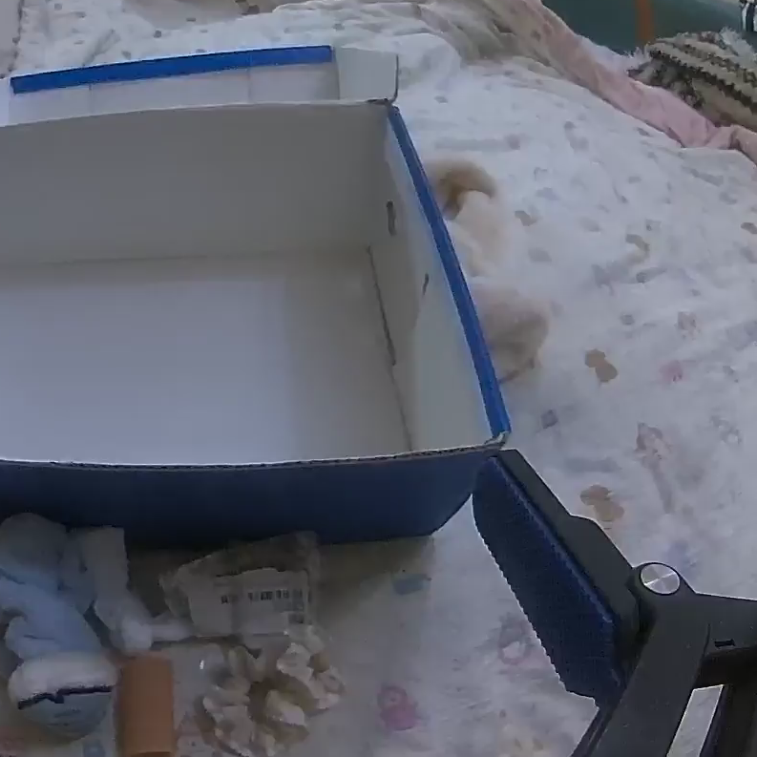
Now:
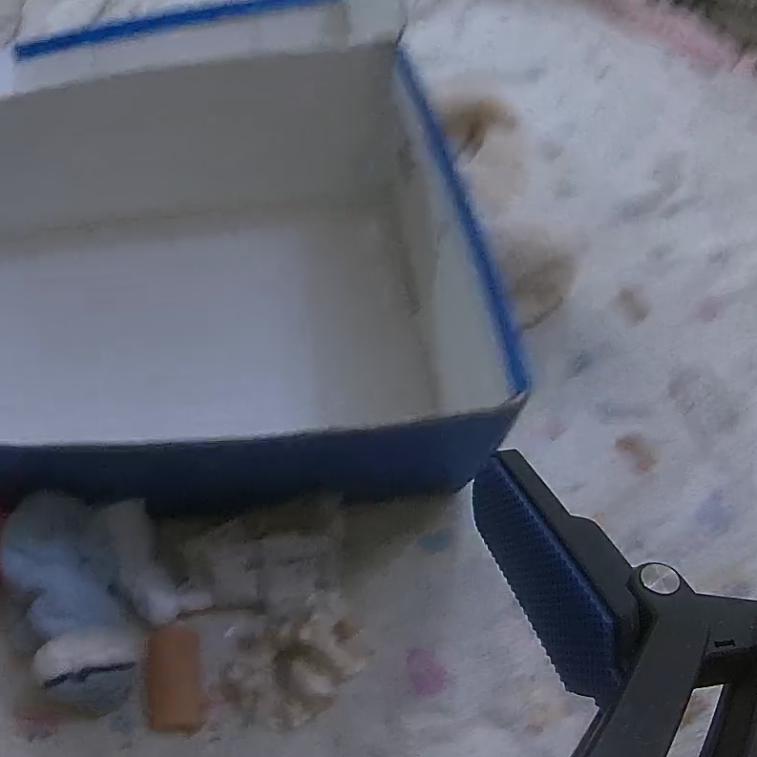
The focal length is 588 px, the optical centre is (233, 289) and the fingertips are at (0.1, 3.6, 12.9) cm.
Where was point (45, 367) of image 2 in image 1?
[26, 393]
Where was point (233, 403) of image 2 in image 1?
[212, 441]
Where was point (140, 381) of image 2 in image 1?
[120, 414]
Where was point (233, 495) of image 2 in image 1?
[210, 531]
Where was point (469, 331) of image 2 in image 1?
[449, 379]
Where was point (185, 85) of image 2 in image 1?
[188, 129]
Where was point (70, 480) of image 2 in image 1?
[54, 502]
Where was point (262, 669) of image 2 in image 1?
[236, 701]
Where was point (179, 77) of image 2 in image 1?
[183, 121]
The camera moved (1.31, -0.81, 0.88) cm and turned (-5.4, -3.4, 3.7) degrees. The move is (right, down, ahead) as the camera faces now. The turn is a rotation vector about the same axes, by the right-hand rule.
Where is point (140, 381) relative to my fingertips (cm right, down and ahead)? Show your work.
Match in image 1: (120, 414)
Lens distortion: small
Without the rotation = (120, 414) rotated by (5.4, 3.4, -3.7) degrees = (164, 362)
Disparity in x = 164 - 140 = 24 px
Pixels from centre = 164 - 233 = -69 px
Depth = (focal length * move right - pixels from centre * move ahead) / disparity = (588 * 1.31 - (-69) * 0.88) / 24 = (770.28 - (-60.72)) / 24 = 831 / 24 = 34.6 cm
Right of the camera ≈ -5.6 cm
Down from the camera ≈ 5.5 cm
Offset = (right, down, depth) - fingertips = (-5.6, 5.5, 34.6) - (0.1, 3.6, 12.9) = (-5.7, 1.9, 21.7) cm
Would the fingertips close on that exact spot? no
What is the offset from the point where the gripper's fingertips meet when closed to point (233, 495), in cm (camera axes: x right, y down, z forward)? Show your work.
Match in image 1: (210, 531)
Lens distortion: too large to triangulate
Depth ≈ 25.5 cm
Right of the camera ≈ 0.0 cm
Down from the camera ≈ 9.3 cm
Offset = (right, down, depth) - fingertips = (0.0, 9.3, 25.5) - (0.1, 3.6, 12.9) = (-0.1, 5.7, 12.6) cm
Would the fingertips close on that exact spot? no
